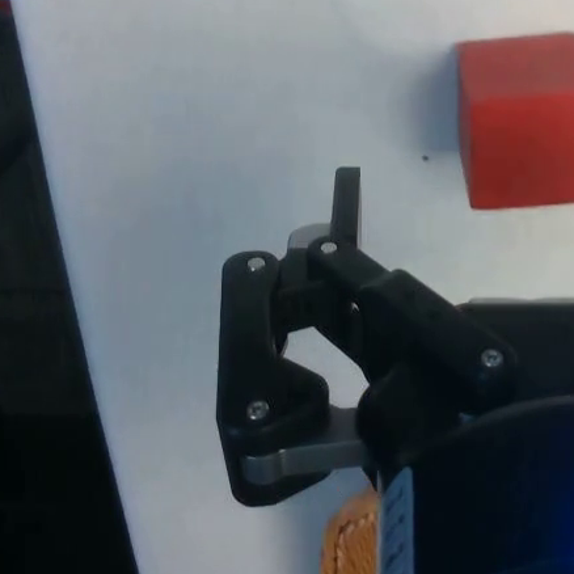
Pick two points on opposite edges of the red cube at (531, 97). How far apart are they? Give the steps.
True span ≈ 6.8 cm
Endpoints: (528, 36), (538, 205)
Span in the image = √((538 - 528)² + (205 - 36)²) = 169 px
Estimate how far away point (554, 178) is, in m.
0.296
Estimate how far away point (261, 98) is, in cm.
33.4
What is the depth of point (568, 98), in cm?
27.7
